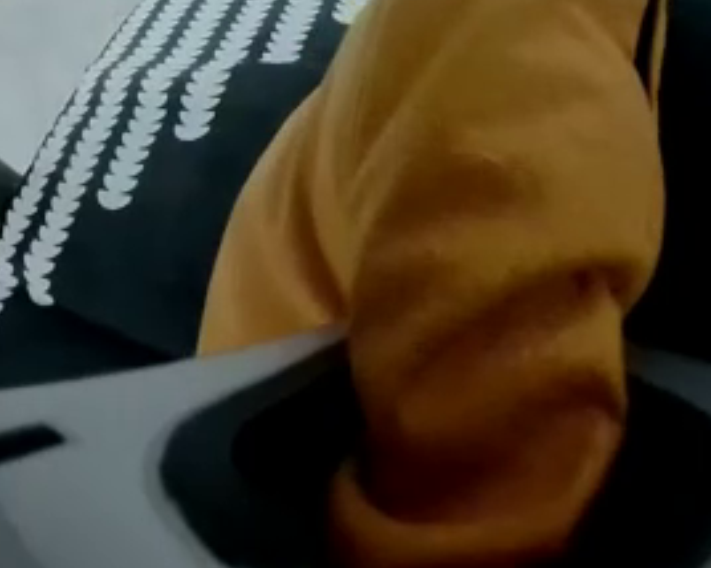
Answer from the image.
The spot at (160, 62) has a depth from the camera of 441 millimetres.
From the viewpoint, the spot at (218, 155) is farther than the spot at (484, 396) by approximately 310 millimetres.
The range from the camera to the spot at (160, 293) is 390 millimetres.
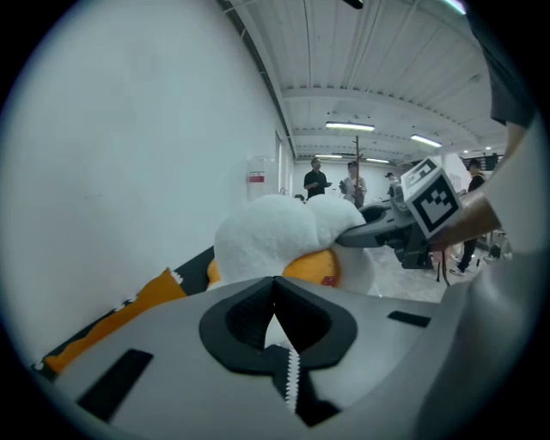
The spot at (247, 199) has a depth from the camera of 1277 millimetres.
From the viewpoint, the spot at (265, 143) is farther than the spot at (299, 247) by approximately 1560 millimetres.
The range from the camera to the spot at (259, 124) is 1456 millimetres.
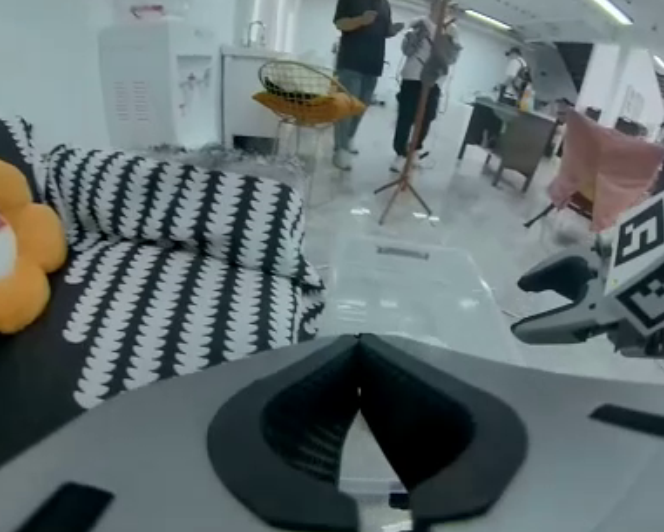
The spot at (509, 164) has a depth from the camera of 2107 millimetres.
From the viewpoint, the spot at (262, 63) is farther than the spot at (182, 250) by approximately 907 millimetres.
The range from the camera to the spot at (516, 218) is 1710 millimetres.
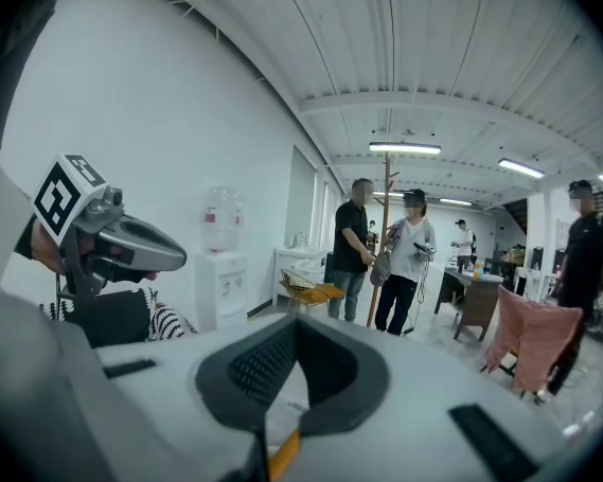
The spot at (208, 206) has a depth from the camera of 1023 millimetres.
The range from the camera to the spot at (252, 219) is 1622 millimetres.
